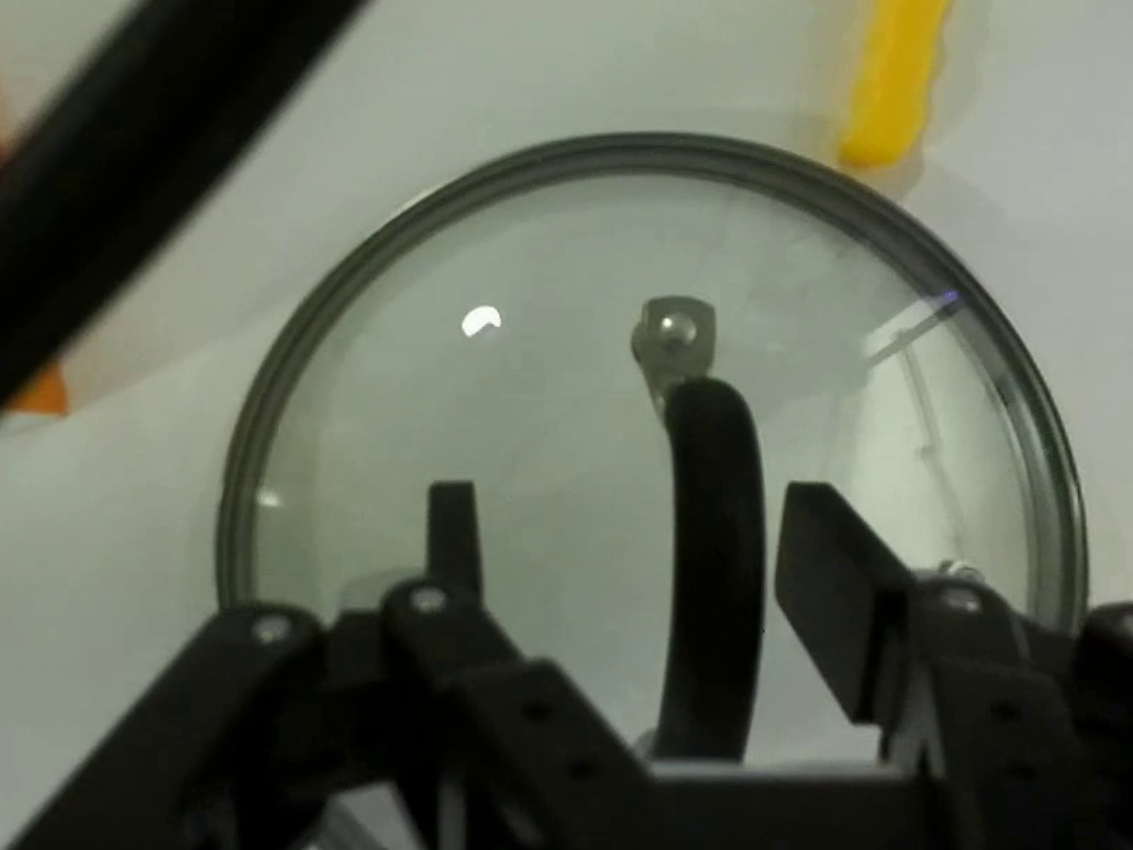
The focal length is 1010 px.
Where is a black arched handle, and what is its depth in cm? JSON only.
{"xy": [718, 467], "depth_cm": 14.6}
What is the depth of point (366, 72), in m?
0.213
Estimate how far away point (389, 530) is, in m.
0.210
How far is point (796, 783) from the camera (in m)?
0.096
